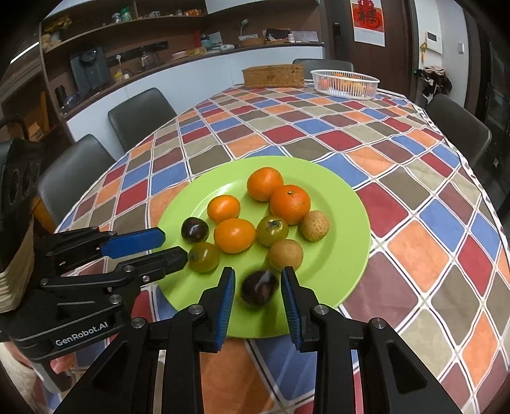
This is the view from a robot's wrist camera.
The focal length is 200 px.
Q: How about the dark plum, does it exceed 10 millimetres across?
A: Yes.
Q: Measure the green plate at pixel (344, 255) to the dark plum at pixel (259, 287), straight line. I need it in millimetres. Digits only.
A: 77
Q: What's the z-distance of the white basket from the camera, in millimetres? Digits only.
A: 493
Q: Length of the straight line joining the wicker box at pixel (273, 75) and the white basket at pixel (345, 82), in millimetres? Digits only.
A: 304
